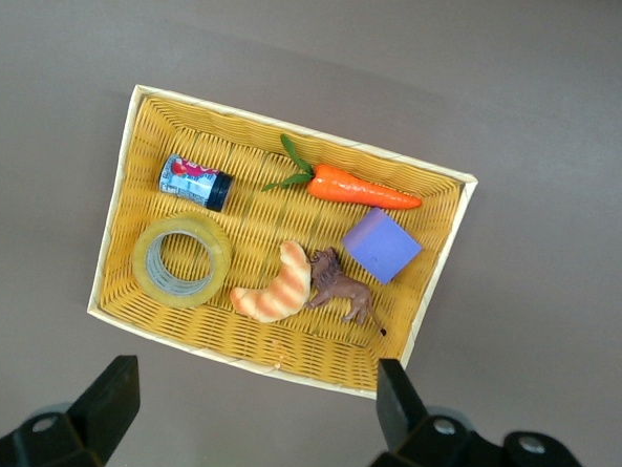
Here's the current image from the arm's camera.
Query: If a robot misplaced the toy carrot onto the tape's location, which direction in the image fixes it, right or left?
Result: right
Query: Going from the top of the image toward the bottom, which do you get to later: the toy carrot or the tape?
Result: the tape
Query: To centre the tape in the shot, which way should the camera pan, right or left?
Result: left
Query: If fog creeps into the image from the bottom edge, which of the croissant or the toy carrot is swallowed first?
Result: the croissant
